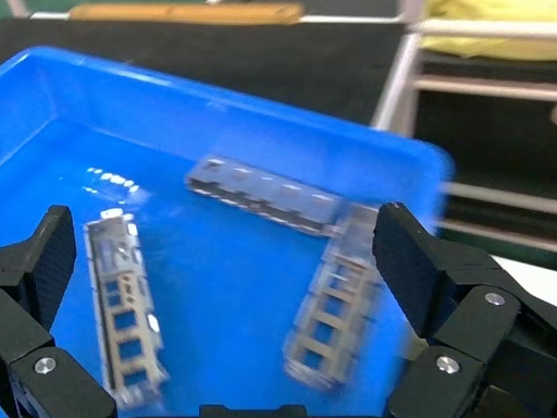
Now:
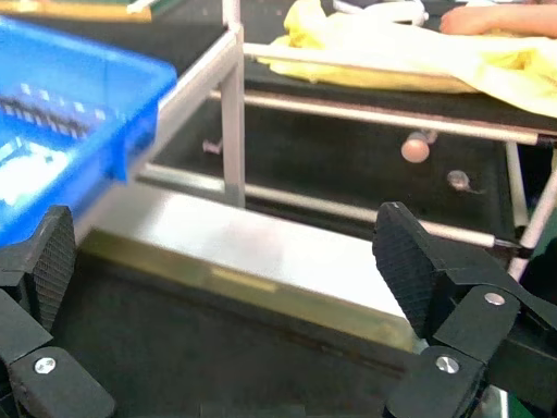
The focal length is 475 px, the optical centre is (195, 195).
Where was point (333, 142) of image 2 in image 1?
[466, 109]
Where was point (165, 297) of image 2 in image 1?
hidden
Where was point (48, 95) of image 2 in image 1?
[246, 170]
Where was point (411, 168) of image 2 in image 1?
out of view
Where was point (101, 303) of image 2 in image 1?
hidden
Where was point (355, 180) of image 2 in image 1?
[500, 155]
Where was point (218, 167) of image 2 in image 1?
hidden
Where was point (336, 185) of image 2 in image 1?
[478, 164]
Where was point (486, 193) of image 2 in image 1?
out of view
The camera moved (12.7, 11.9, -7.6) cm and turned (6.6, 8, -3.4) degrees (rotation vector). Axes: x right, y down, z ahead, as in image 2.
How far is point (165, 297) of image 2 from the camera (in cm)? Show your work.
In image 1: hidden, so can't triangulate
Depth ≈ 51.8 cm
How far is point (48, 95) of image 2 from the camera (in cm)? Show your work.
In image 1: (246, 170)
Lens distortion: small
Without the rotation = (246, 170) rotated by (-6.6, -8, 3.4) degrees = (179, 226)
Disparity in x = 179 − 48 = 131 px
Pixels from centre = 179 − 195 = -16 px
Depth = (focal length × move right − pixels from centre × move ahead) ÷ disparity = (475 × 12.7 − (-16) × (-7.6)) ÷ 131 = (6032.5 − 121.6) ÷ 131 = 5910.9 ÷ 131 = 45.1 cm
